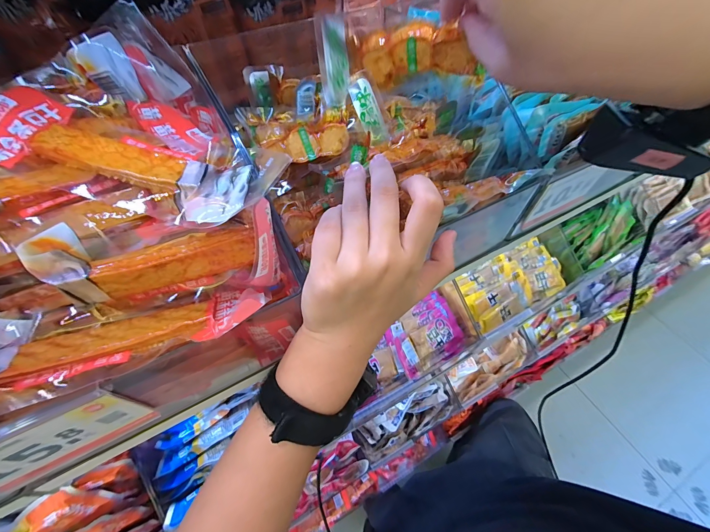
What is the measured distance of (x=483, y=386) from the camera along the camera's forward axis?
654 millimetres

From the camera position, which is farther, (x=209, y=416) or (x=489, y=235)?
(x=209, y=416)

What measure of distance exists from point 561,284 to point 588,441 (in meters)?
1.169

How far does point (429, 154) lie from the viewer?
239mm

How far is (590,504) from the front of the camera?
0.239 meters

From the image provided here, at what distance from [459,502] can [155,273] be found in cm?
40.2

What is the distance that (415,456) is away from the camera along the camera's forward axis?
0.794 m

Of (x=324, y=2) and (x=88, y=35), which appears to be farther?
(x=324, y=2)

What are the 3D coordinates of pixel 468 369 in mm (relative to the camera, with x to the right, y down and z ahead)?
(237, 217, 633)

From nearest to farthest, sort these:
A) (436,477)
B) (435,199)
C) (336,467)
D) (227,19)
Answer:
(435,199) → (227,19) → (436,477) → (336,467)

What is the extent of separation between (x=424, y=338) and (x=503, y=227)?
19.9 cm

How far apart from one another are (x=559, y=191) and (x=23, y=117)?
1.319ft

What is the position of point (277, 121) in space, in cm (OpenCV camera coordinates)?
(-7.5, -14.1, 29.4)

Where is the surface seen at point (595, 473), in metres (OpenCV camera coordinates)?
(0.937, 0.809, 1.176)

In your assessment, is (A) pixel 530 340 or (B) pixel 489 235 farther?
(A) pixel 530 340

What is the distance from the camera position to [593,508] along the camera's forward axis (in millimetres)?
232

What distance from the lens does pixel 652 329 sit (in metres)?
1.495

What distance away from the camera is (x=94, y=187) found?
0.601 feet

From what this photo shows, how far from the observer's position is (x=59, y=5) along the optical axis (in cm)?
30.4

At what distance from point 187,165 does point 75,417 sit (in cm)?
15.2

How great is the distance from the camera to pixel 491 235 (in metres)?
0.306

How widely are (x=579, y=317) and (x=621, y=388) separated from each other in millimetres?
1259

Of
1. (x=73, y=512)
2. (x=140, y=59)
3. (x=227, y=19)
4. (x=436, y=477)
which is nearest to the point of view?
(x=140, y=59)
